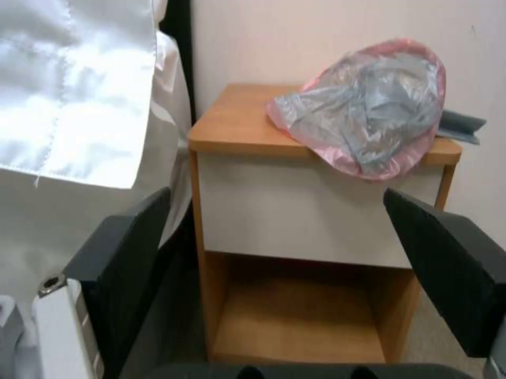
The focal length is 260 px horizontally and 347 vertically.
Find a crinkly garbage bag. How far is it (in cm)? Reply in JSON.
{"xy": [368, 115], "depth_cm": 36.6}
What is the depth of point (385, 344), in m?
0.541
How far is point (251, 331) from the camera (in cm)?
60.1
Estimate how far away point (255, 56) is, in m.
0.657
